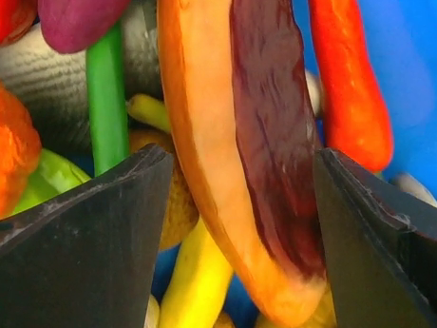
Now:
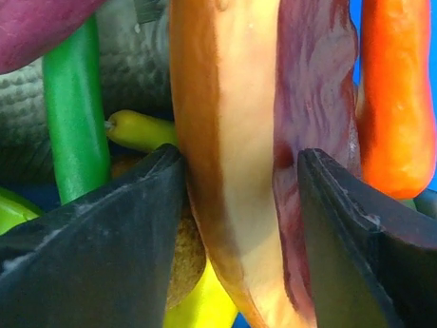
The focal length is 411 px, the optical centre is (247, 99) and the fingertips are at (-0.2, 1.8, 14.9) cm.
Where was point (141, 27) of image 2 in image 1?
[148, 33]
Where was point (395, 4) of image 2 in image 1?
[328, 9]
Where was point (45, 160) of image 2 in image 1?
[85, 135]
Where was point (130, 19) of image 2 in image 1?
[141, 28]
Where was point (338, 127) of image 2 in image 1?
[294, 105]
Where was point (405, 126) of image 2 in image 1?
[353, 106]
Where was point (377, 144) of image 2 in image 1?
[336, 123]
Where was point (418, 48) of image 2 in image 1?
[351, 40]
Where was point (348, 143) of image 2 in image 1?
[304, 118]
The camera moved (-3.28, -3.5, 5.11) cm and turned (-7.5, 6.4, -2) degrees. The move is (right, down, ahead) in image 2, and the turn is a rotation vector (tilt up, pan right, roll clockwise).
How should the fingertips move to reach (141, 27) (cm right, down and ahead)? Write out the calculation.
In image 1: (148, 33)
Lens distortion: small
Corrected for the turn = (148, 33) rotated by (7.5, -6.4, 2) degrees = (97, -32)
Disparity in y = -32 − 27 = -59 px
Pixels from centre = -32 − 99 = -131 px
Depth = (focal length × move down − pixels from centre × move ahead) / disparity = (411 × (-3.5) − (-131) × 5.11) / (-59) = (-1438.5 − (-669.41)) / (-59) = -769.09 / (-59) = 13.0 cm
Right of the camera = (x − centre x) × depth / focal length = (141 − 247) × 13.0 / 411 = -3.4 cm
Down from the camera = (y − centre y) × depth / focal length = (27 − 99) × 13.0 / 411 = -2.3 cm
From the fingertips = (right, down, depth) − fingertips = (-3.4, -2.3, 13.0) − (-0.2, 1.8, 14.9) = (-3.2, -4.1, -1.9) cm
Between the fingers? no
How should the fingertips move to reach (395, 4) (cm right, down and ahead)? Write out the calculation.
In image 1: (328, 9)
Lens distortion: small
Corrected for the turn = (328, 9) rotated by (7.5, -6.4, 2) degrees = (287, -45)
Disparity in x = 287 − 395 = -108 px
Pixels from centre = 287 − 247 = 40 px
Depth = (focal length × move right − pixels from centre × move ahead) / disparity = (411 × (-3.28) − 40 × 5.11) / (-108) = (-1348.08 − 204.4) / (-108) = -1552.48 / (-108) = 14.4 cm
Right of the camera = (x − centre x) × depth / focal length = (395 − 247) × 14.4 / 411 = 5.2 cm
Down from the camera = (y − centre y) × depth / focal length = (4 − 99) × 14.4 / 411 = -3.3 cm
From the fingertips = (right, down, depth) − fingertips = (5.2, -3.3, 14.4) − (-0.2, 1.8, 14.9) = (5.4, -5.1, -0.5) cm
Between the fingers? no
